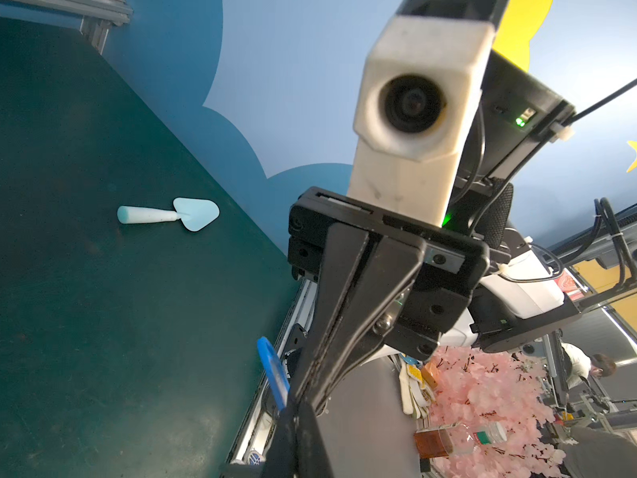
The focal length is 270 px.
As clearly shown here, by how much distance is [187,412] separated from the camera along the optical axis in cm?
33.6

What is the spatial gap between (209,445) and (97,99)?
0.61 metres

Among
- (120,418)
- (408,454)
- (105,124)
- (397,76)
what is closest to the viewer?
(397,76)

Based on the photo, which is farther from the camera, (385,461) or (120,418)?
(385,461)

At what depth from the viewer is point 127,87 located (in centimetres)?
58.0

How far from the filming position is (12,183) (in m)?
0.32

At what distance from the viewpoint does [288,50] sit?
559 mm

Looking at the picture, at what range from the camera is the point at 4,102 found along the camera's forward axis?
0.37 m

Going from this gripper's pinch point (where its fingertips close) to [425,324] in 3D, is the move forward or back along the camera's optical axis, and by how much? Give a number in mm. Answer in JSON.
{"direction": "forward", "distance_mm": 62}

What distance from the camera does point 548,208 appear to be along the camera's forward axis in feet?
1.96

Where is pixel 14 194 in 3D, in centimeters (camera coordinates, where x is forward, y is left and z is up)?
(31.8, 39.5, 5.5)

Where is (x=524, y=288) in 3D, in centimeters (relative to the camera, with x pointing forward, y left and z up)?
(33.7, -24.3, -5.8)

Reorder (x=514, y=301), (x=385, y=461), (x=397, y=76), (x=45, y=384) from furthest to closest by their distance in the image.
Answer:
(x=385, y=461) > (x=514, y=301) > (x=45, y=384) > (x=397, y=76)

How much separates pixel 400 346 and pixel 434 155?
0.10m

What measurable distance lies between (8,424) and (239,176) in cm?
57.3

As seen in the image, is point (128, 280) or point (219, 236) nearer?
point (128, 280)

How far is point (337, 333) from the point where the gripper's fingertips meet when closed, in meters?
0.04

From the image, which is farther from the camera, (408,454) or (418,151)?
(408,454)

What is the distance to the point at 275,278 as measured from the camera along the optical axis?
623 mm

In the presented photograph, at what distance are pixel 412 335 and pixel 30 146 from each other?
1.797 ft

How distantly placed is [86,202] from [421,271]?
0.48 m

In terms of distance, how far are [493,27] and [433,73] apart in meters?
0.02

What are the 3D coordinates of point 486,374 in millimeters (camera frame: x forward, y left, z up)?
(859, -525, -403)

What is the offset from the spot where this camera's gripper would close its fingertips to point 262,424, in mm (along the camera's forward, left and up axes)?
(318, 83, -224)

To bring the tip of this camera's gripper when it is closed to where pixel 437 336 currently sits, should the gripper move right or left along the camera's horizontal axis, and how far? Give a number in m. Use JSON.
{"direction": "right", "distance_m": 0.075}

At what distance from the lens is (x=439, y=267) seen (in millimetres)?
141

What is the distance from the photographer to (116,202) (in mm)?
418
